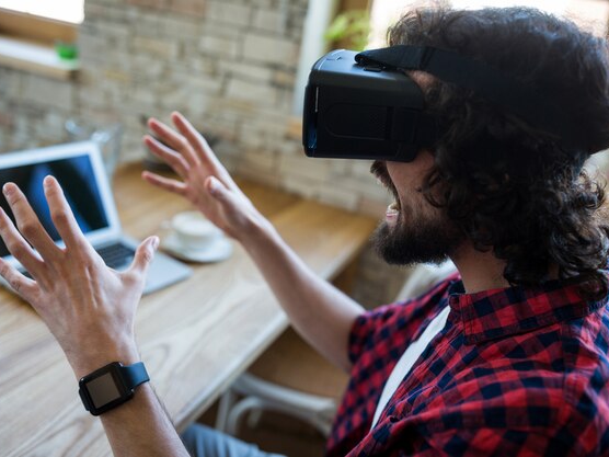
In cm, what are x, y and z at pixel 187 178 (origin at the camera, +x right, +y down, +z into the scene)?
(-25, -11, 127)

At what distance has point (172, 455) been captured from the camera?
31.6 inches

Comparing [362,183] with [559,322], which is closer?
[559,322]

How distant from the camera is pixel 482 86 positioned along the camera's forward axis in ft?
2.61

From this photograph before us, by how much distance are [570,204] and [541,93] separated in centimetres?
18

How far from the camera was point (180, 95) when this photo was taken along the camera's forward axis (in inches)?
86.9

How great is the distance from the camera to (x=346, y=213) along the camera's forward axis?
80.4 inches

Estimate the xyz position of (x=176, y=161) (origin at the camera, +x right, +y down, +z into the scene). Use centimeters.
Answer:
(-27, -14, 127)

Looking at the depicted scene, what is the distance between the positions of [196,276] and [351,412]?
1.63ft

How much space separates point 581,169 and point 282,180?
134cm

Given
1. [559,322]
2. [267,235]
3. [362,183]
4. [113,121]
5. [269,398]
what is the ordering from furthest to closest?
1. [113,121]
2. [362,183]
3. [269,398]
4. [267,235]
5. [559,322]

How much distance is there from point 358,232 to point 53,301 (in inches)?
46.5

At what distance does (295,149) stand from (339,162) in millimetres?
165

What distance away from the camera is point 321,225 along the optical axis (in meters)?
1.90

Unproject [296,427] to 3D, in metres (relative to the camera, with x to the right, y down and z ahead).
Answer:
(-0.03, 0.72, 2.17)

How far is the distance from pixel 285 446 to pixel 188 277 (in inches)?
37.3

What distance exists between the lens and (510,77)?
0.78 metres

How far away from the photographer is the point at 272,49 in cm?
200

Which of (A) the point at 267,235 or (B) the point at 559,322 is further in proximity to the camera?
(A) the point at 267,235

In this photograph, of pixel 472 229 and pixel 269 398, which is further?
pixel 269 398

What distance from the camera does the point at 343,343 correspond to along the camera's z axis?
126cm

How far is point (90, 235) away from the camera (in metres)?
1.40

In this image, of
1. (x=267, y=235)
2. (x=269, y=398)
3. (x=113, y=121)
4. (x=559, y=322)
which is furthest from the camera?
(x=113, y=121)
